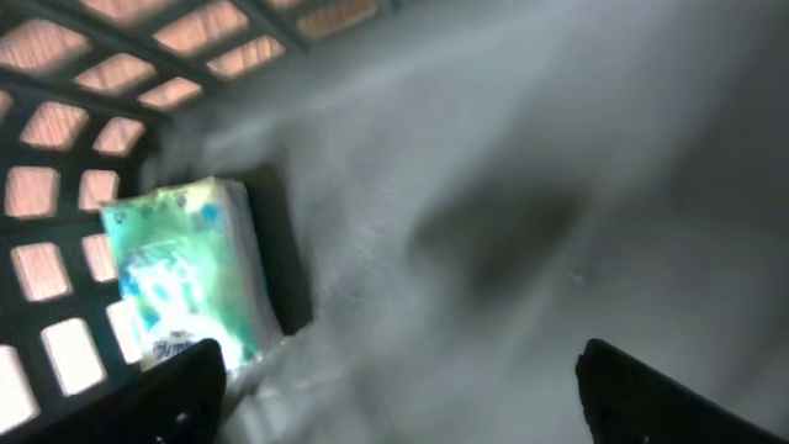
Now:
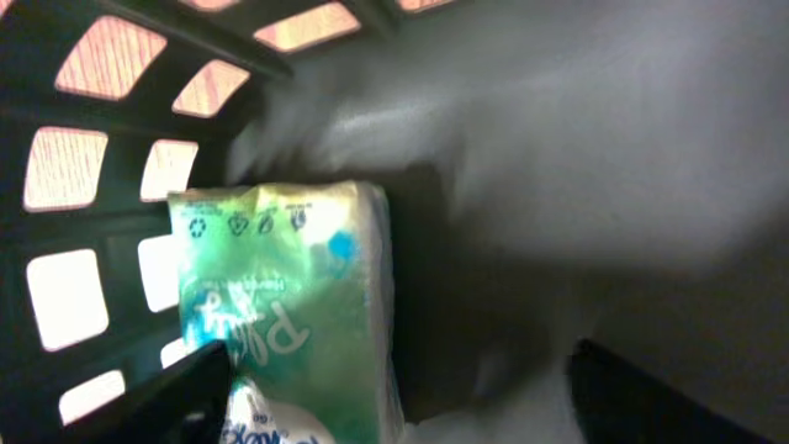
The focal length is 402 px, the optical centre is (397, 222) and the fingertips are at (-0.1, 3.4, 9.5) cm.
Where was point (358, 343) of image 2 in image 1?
[230, 269]
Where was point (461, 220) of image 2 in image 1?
[293, 194]
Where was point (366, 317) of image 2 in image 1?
[232, 253]
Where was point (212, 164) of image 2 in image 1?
[129, 183]
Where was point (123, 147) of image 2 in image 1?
[64, 176]
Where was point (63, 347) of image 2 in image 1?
[39, 299]
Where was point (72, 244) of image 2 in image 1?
[39, 239]
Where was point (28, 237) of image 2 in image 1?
[10, 235]
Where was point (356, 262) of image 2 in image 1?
[220, 220]
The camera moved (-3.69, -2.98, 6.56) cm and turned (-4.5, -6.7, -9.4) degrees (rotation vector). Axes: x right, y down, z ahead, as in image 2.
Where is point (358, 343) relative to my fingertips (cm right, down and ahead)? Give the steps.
Same point in image 1: (230, 269)
Lens distortion: small
Corrected for the turn = (230, 269) rotated by (4.5, 6.7, 9.4) degrees = (281, 213)
Disparity in y = 213 − 343 = -130 px
Pixels from centre = 213 − 222 = -9 px
Depth = (focal length × move down − pixels from centre × move ahead) / disparity = (402 × (-2.98) − (-9) × 6.56) / (-130) = (-1197.96 − (-59.04)) / (-130) = -1138.92 / (-130) = 8.8 cm
Right of the camera = (x − centre x) × depth / focal length = (358 − 397) × 8.8 / 402 = -0.9 cm
Down from the camera = (y − centre y) × depth / focal length = (343 − 222) × 8.8 / 402 = 2.6 cm
Offset = (right, down, depth) − fingertips = (-0.9, 2.6, 8.8) − (-0.1, 3.4, 9.5) = (-0.8, -0.8, -0.7) cm
Between the fingers? yes
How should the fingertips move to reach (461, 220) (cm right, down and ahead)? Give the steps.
Same point in image 1: (293, 194)
Lens distortion: small
Corrected for the turn = (293, 194) rotated by (4.5, 6.7, 9.4) degrees = (349, 150)
Disparity in x = 349 − 461 = -112 px
Pixels from centre = 349 − 397 = -48 px
Depth = (focal length × move right − pixels from centre × move ahead) / disparity = (402 × (-3.69) − (-48) × 6.56) / (-112) = (-1483.38 − (-314.88)) / (-112) = -1168.5 / (-112) = 10.4 cm
Right of the camera = (x − centre x) × depth / focal length = (461 − 397) × 10.4 / 402 = 1.7 cm
Down from the camera = (y − centre y) × depth / focal length = (220 − 222) × 10.4 / 402 = -0.1 cm
Offset = (right, down, depth) − fingertips = (1.7, -0.1, 10.4) − (-0.1, 3.4, 9.5) = (1.8, -3.5, 0.9) cm
Between the fingers? no
